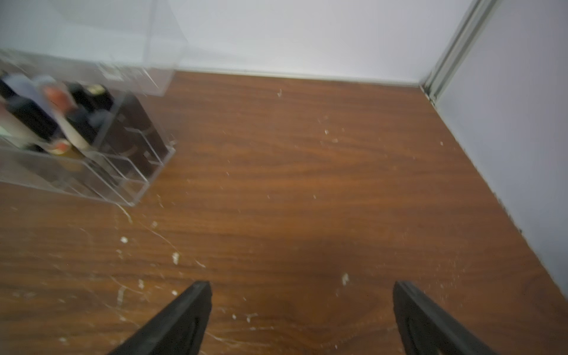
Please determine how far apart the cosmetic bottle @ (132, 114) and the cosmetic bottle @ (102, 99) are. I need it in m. 0.028 m
